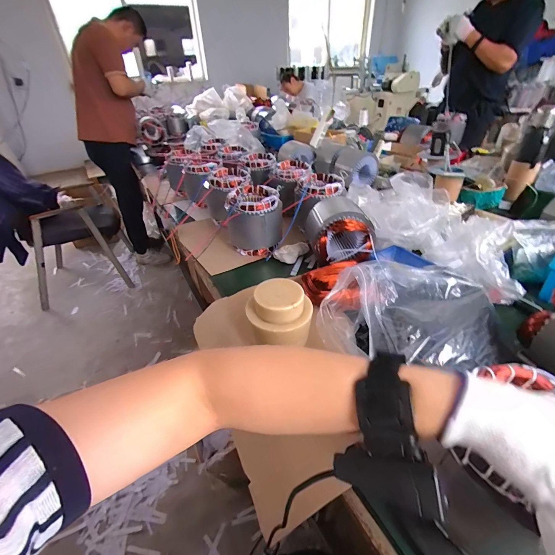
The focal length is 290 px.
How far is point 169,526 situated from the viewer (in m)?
1.00

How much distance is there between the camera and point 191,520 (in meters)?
1.01

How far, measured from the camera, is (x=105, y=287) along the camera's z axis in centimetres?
211.7

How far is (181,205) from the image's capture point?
1.26 metres

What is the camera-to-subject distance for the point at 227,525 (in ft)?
3.28

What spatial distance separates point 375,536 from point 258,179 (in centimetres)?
101.5

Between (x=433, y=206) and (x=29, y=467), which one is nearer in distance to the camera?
(x=29, y=467)

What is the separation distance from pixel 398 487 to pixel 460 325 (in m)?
0.26

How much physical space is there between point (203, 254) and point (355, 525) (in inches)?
41.87

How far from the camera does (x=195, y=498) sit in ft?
3.44

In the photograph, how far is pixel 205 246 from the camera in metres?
0.87

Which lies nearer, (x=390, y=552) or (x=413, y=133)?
(x=390, y=552)

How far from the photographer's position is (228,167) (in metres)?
1.07

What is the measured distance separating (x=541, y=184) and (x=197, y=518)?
1561 millimetres

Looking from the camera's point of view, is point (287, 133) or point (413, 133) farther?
point (287, 133)

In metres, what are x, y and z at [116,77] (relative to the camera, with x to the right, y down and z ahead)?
(-1.032, -1.284, 1.884)

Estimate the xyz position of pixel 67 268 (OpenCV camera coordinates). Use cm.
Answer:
(-174.3, -7.8, 243.7)

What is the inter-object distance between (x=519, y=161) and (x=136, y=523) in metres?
1.88

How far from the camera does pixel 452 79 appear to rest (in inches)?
75.24

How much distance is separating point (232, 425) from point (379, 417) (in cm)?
12.1

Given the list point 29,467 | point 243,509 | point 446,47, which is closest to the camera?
point 29,467

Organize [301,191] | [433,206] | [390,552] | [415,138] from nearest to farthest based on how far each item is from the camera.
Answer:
[390,552] → [433,206] → [301,191] → [415,138]

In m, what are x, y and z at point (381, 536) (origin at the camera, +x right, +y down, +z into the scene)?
(0.120, 0.297, 0.336)
